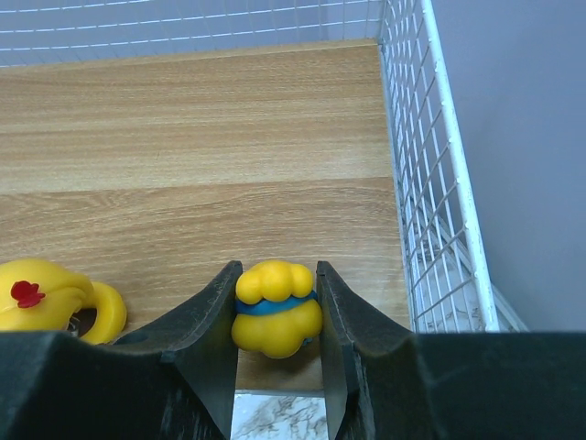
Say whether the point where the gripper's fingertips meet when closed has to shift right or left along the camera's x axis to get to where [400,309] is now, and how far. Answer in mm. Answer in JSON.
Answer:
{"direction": "right", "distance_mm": 50}

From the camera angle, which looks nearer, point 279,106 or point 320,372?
point 320,372

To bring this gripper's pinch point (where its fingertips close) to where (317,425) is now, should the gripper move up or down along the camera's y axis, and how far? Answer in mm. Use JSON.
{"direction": "down", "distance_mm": 266}

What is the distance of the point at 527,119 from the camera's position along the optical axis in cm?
35.7

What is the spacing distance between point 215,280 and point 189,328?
0.125ft

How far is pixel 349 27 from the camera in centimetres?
20.6

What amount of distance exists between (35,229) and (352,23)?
0.204 meters

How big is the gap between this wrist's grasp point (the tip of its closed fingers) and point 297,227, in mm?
27

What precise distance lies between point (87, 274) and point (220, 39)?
15.1 centimetres

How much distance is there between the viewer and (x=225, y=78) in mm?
209

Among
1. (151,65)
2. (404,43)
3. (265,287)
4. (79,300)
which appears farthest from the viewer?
(151,65)

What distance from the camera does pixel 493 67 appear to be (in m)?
0.363

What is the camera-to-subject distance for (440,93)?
0.349ft

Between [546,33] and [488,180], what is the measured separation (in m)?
0.192

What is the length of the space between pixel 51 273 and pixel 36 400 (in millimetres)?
110

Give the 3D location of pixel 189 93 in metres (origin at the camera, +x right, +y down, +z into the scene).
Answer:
(-0.062, -0.075, 0.208)

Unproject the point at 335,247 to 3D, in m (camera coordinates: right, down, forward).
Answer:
(0.018, 0.012, 0.163)

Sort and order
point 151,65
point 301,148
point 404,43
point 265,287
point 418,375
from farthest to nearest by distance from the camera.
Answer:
point 151,65
point 301,148
point 404,43
point 265,287
point 418,375

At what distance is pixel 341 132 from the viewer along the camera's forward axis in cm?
18.6

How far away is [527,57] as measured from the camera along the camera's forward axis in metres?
0.324

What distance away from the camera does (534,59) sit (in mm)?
320

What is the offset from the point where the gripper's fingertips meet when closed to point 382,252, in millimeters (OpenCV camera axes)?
(45, -6, 11)

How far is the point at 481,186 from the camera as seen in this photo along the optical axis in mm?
474

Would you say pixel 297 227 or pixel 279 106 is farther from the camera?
pixel 279 106

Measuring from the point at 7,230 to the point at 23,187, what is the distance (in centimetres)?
2.5

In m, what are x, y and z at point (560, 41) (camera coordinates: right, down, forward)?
(0.218, -0.148, 0.292)
